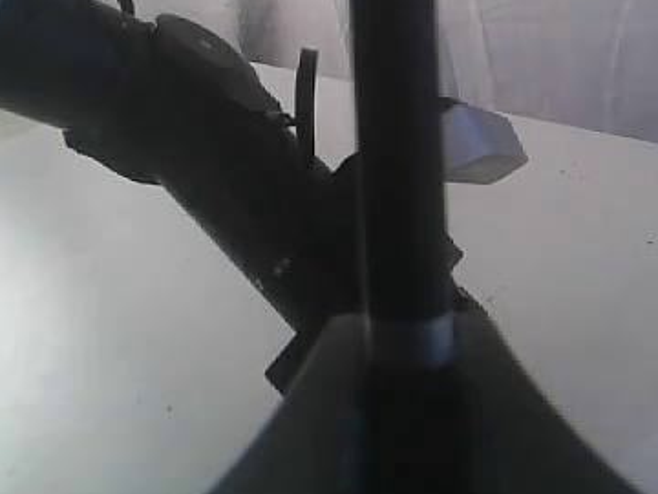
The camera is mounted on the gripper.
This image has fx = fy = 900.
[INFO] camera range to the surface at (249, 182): 430 mm
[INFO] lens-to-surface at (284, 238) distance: 426 mm
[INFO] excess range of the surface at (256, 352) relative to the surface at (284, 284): 205 mm
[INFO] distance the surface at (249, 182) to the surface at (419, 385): 339 mm
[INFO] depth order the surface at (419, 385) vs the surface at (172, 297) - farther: the surface at (172, 297)
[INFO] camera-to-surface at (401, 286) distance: 96 mm
